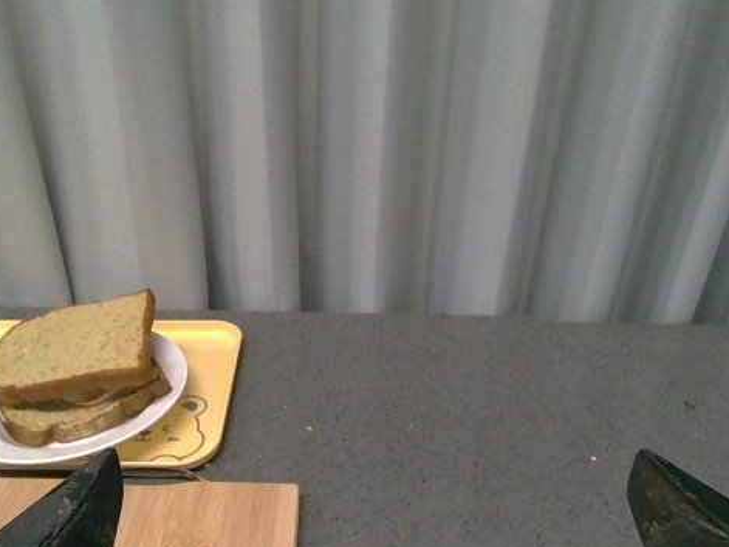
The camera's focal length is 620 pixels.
Looking at the image, how far left or right of the fingertips is the sandwich (centimeters)? Count left as positive.
=> 20.0
Project the fingertip-to-sandwich vector onto the approach axis: how long is it (centimeters)?
=> 32.9
